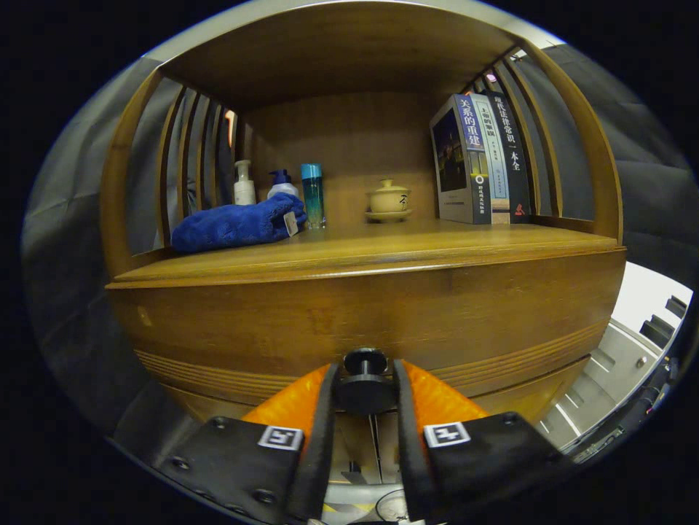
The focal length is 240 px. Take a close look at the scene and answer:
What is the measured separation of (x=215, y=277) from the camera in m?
0.144

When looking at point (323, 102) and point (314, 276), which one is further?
point (323, 102)

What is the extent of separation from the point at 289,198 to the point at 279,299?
27.6cm

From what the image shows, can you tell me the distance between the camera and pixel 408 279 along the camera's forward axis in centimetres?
13.4

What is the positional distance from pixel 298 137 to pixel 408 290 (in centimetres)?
48.7

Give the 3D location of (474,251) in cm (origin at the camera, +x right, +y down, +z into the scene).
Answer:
(7.7, -0.8, 13.4)

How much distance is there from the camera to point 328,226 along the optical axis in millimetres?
466

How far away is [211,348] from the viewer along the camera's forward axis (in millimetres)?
152

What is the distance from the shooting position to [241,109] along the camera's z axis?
1.381 ft

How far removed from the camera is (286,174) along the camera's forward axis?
43.6 centimetres

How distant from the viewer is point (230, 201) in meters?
0.437

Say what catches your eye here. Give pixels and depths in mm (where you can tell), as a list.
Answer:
- drawer knob [365, 362]
- blue towel [234, 224]: 260 mm
- tabletop [403, 244]
- small white bottle [245, 184]: 436 mm
- tall teal bottle [312, 195]: 432 mm
- saucer [387, 217]: 397 mm

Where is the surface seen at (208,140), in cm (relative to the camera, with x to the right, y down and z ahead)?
(-27.4, -27.0, 33.7)

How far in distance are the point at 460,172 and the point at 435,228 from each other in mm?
140

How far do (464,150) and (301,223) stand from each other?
0.290 metres

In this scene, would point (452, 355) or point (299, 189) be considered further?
point (299, 189)

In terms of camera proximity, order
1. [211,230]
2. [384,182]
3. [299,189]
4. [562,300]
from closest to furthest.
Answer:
[562,300], [211,230], [384,182], [299,189]

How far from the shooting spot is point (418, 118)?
1.403 ft
